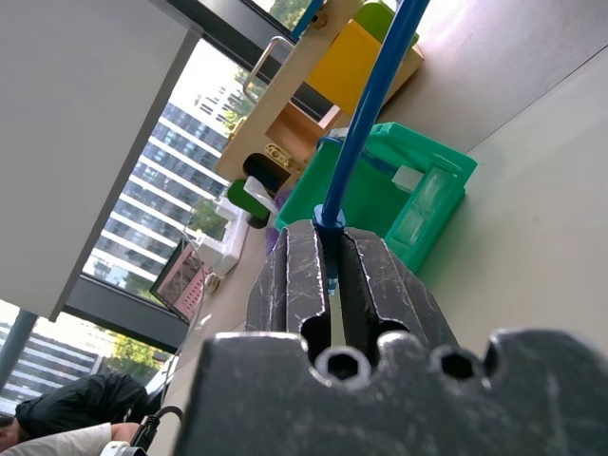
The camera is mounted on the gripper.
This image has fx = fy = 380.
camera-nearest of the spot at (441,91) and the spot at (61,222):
the spot at (441,91)
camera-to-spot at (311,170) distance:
35.4 centimetres
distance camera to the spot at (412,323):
6.2 centimetres
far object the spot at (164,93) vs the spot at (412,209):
the spot at (164,93)
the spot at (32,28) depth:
72.1 centimetres
